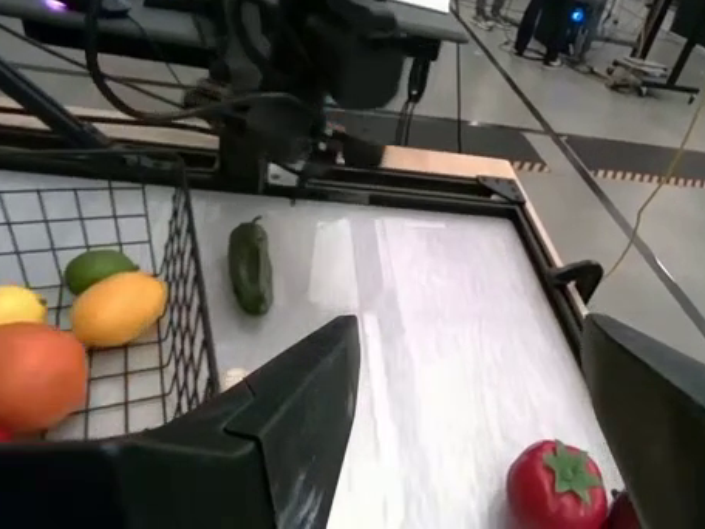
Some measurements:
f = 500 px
Input: Looking at the image, how far left or right of the fingertips is the tomato located at (557,483)?
Output: Right 3.1 inches.
Input: Tell me the along-axis distance from the gripper's tips to the tomato located at (557,483).
Output: 6.5 inches.
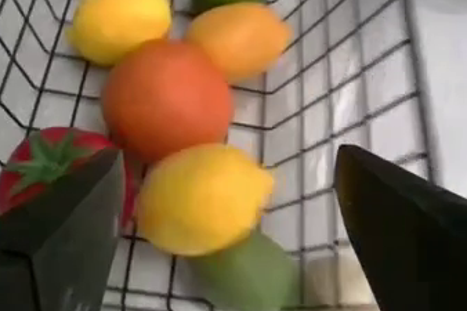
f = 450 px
Input: Looking at the image, how far left or right of the fingertips is the green fruit?
Output: Right 0.7 inches.
Input: Tell me the along-axis distance from the gripper's tips to the green fruit.
Output: 3.0 inches.
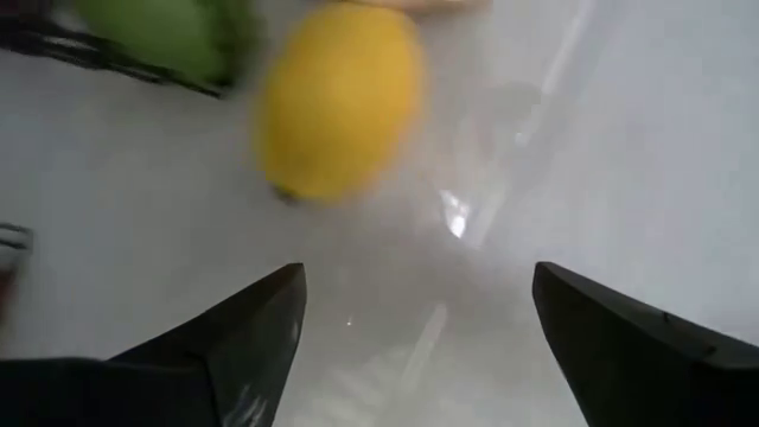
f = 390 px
Input: Looking at the image, how far left or right of the fingertips is the yellow fruit?
Output: Left 1.0 inches.
Input: Tell me the along-axis distance from the gripper's tips to the yellow fruit.
Output: 0.9 inches.
